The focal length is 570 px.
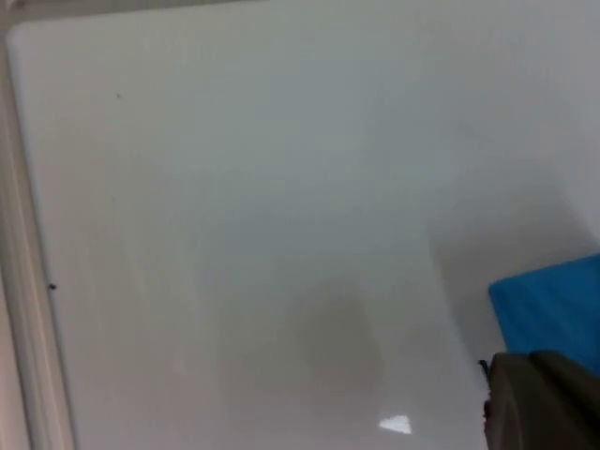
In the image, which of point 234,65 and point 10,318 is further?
point 234,65

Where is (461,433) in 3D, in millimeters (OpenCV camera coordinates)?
(49, 61, 179)

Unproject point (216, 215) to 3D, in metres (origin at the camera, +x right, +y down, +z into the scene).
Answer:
(-0.027, -0.006, 0.180)

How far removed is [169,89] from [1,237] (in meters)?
0.068

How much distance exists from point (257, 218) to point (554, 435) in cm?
11.6

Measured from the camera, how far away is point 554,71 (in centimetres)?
22.4

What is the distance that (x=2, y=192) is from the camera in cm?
16.9

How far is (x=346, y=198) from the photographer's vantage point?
0.191 metres

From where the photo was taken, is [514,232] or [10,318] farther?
[514,232]

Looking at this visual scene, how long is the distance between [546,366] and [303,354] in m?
0.081

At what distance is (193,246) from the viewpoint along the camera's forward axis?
0.176 m

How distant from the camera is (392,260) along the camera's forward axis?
18.9 cm

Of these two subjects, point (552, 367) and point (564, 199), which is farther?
point (564, 199)

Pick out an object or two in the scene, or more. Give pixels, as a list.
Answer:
- blue cube (551, 305)

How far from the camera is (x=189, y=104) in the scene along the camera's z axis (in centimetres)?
18.8

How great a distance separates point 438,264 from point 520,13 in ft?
0.363

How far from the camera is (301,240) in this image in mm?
184

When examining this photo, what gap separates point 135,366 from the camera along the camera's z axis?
6.46 inches
